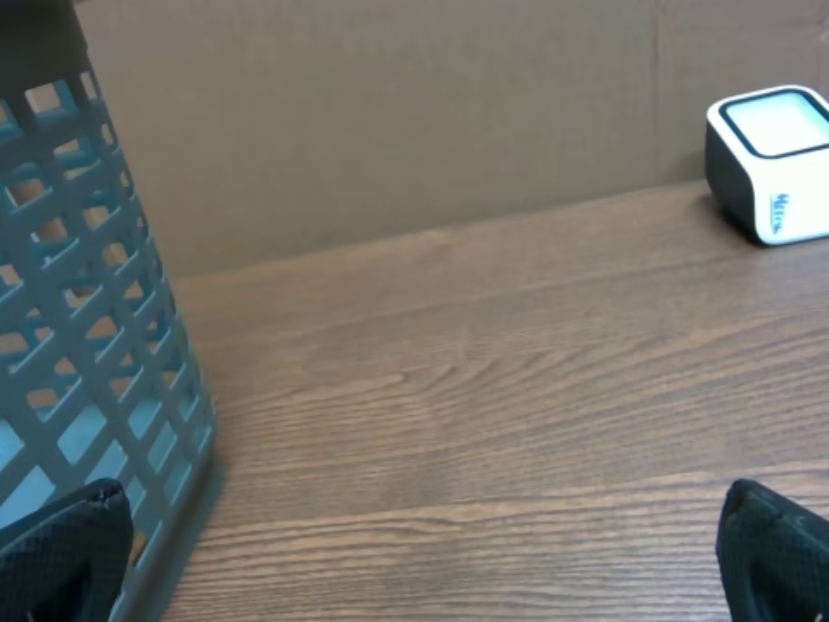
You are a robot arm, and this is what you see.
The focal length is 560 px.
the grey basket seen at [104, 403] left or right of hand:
left
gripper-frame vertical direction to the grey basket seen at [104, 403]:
down
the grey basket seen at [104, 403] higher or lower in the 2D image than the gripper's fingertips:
higher
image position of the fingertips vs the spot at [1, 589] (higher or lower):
higher
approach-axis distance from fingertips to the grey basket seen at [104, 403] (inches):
5.4
